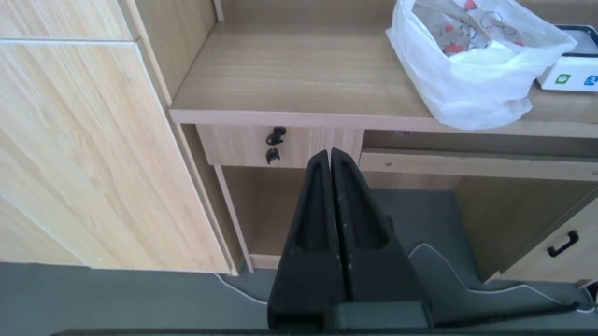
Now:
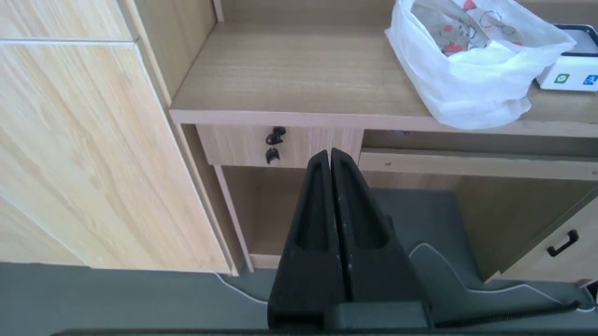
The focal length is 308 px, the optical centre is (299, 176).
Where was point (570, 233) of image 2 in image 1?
[570, 234]
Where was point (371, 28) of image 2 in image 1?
[371, 28]
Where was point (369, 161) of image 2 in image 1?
[369, 162]
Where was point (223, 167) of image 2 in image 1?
[223, 167]
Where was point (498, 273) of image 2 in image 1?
[498, 273]
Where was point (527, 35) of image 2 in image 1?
[528, 35]
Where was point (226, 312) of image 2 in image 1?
[226, 312]
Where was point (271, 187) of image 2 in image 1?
[271, 187]
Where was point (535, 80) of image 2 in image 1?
[536, 81]
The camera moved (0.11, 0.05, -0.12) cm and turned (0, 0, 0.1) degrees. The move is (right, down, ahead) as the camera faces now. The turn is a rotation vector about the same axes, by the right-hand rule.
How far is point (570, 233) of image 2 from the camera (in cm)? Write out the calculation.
Same point in image 1: (570, 234)
Lens distortion: small
Without the rotation = (570, 234) rotated by (0, 0, -0.1) degrees = (570, 234)
Parallax in y = 234 - 233 = 1 px, too small to triangulate
Estimated depth ≈ 72.0 cm
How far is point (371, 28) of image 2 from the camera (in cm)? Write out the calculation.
Same point in image 1: (371, 28)
Lens distortion: small
Without the rotation = (371, 28) rotated by (0, 0, -0.1) degrees = (371, 28)
Parallax in x = 371 - 371 = 0 px, too small to triangulate
Estimated depth ≈ 68.5 cm
